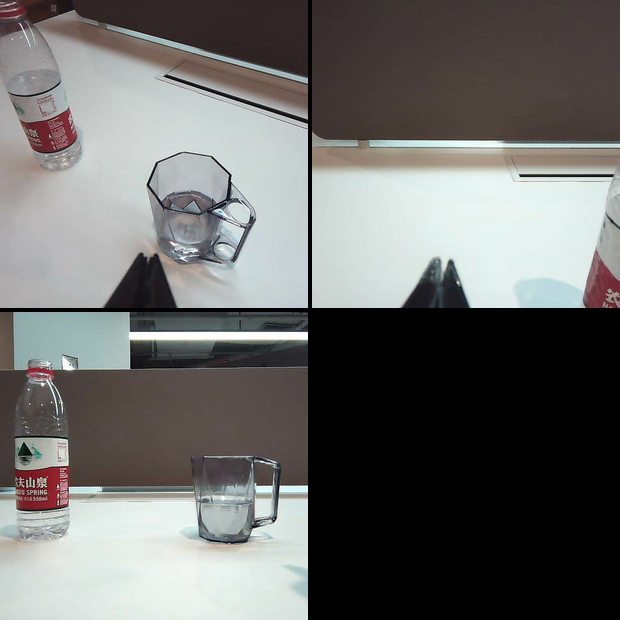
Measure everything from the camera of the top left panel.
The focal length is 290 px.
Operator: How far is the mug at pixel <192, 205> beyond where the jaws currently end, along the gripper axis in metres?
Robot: About 0.184 m, forward only.
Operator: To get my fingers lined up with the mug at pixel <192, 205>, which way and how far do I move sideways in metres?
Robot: Around 0.023 m right.
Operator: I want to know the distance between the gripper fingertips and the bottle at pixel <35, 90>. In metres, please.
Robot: approx 0.304 m
